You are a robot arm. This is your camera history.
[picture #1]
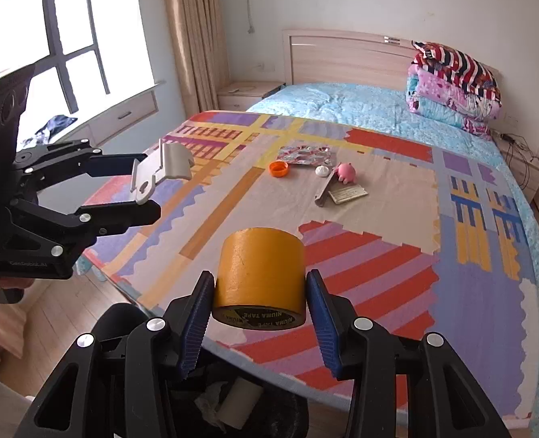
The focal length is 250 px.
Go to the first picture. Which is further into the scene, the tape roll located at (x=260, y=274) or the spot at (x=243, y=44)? The spot at (x=243, y=44).
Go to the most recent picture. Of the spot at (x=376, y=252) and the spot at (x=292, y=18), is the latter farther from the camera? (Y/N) Y.
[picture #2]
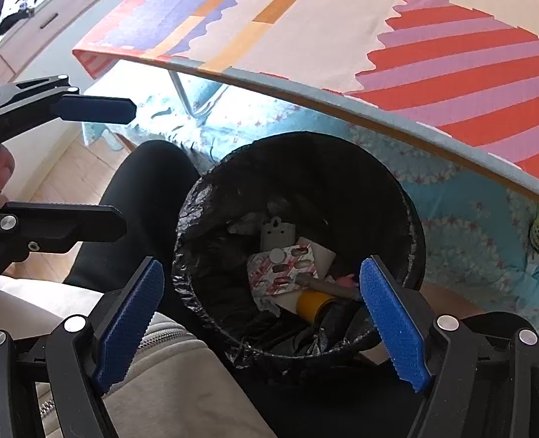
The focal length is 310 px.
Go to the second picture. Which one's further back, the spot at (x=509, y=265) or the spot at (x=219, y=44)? The spot at (x=509, y=265).
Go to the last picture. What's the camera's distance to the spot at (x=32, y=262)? Around 105.4 cm.
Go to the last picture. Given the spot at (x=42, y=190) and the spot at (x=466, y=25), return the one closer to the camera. The spot at (x=466, y=25).
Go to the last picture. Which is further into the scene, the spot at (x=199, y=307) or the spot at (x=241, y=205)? The spot at (x=241, y=205).
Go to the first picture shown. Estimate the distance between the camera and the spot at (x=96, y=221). Around 11.6 cm.
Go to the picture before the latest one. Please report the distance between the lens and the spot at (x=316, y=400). Around 16.4 cm.
